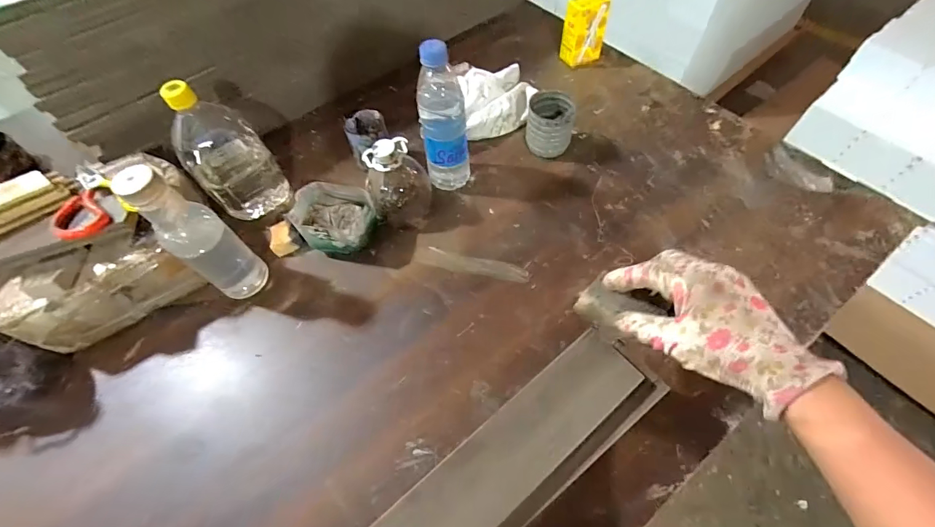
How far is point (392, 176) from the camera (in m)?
0.513
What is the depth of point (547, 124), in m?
0.591
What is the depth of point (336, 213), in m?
0.534
